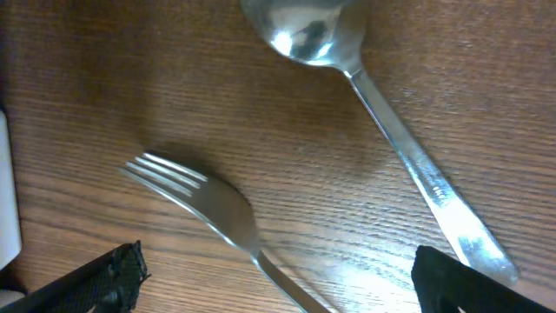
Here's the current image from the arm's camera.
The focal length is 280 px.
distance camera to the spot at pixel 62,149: 14.3 cm
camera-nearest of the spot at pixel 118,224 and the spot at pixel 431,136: the spot at pixel 431,136
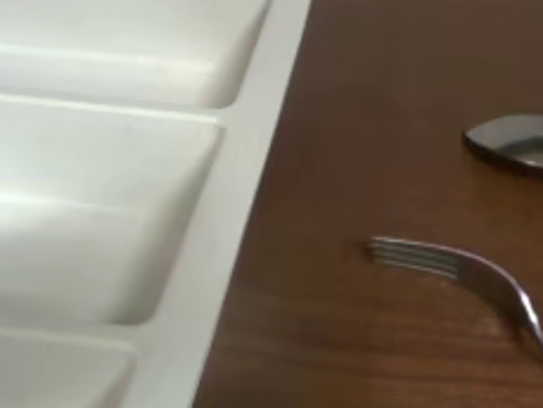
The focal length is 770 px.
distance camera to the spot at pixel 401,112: 37.6 cm
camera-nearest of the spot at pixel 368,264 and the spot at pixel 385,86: the spot at pixel 368,264
